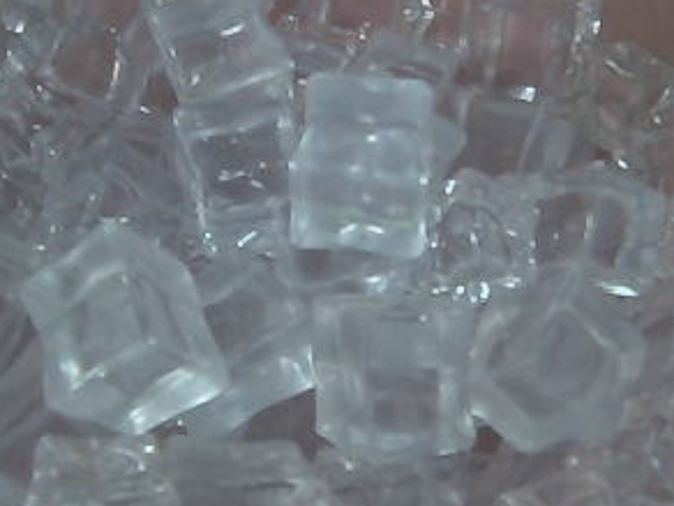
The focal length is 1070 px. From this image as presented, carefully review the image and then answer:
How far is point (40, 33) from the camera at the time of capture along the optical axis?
0.655 feet

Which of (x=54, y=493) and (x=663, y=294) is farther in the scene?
(x=663, y=294)

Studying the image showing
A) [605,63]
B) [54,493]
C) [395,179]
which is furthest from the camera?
[605,63]

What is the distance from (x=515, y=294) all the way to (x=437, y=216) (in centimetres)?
1.9

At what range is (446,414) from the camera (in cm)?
17.5

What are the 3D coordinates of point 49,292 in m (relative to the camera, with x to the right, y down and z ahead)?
(-0.044, 0.006, 0.164)

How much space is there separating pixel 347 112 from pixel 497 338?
0.05m

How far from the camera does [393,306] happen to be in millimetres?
179

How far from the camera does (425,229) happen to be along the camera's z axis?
0.602ft

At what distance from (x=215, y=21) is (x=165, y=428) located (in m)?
0.08

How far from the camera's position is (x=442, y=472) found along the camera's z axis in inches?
6.84

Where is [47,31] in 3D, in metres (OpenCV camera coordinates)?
(-0.054, -0.042, 0.201)

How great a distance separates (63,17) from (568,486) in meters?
0.12

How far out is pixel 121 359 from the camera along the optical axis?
15.9cm

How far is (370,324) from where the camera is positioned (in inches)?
6.98

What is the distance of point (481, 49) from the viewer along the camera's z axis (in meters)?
0.23

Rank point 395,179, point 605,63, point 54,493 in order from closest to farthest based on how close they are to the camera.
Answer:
point 54,493
point 395,179
point 605,63

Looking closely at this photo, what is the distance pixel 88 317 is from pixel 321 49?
0.09m

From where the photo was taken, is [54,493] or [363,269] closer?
[54,493]

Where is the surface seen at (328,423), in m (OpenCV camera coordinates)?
(-0.001, 0.027, 0.173)

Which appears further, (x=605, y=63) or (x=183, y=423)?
(x=605, y=63)

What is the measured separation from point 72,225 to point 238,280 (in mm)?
32

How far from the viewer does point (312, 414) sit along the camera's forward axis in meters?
0.17
